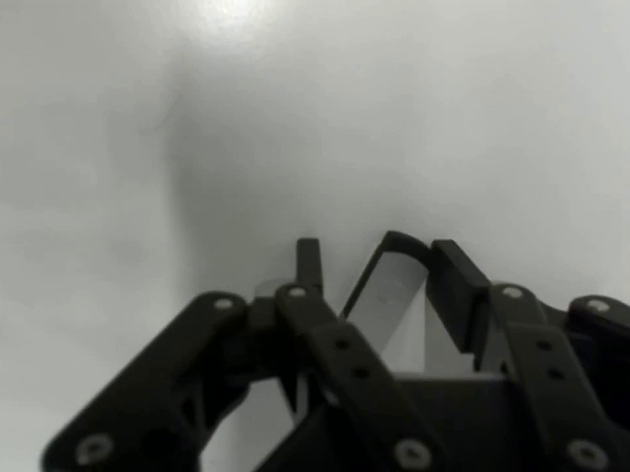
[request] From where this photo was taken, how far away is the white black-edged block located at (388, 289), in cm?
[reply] The depth is 17 centimetres.
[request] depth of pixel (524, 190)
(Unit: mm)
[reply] About 161 millimetres from the camera.
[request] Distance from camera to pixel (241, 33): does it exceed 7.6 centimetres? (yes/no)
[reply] Yes
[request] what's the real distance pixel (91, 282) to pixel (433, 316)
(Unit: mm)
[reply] ~121 millimetres
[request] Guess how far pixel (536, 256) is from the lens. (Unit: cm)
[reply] 17 centimetres.
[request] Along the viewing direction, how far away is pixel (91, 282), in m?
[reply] 0.16 metres.
